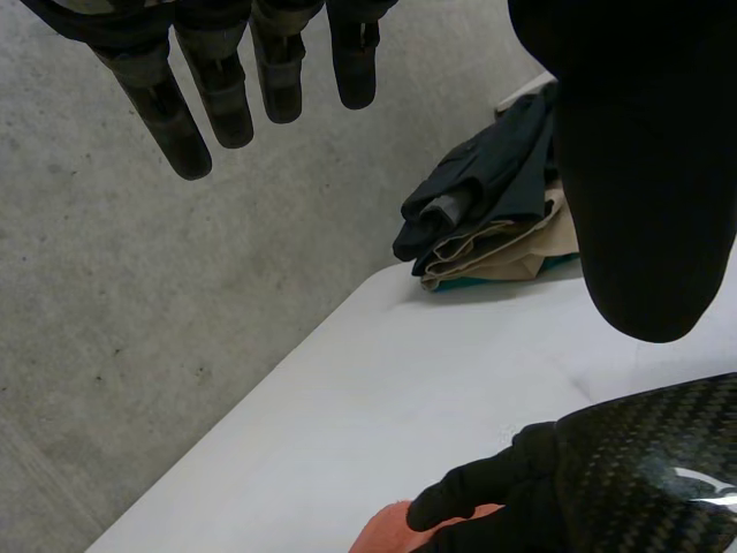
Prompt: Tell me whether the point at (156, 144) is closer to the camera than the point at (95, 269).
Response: No

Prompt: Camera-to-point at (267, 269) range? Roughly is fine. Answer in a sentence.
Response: It's 0.78 meters away.

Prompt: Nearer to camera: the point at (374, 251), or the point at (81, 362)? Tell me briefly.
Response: Looks like the point at (81, 362).

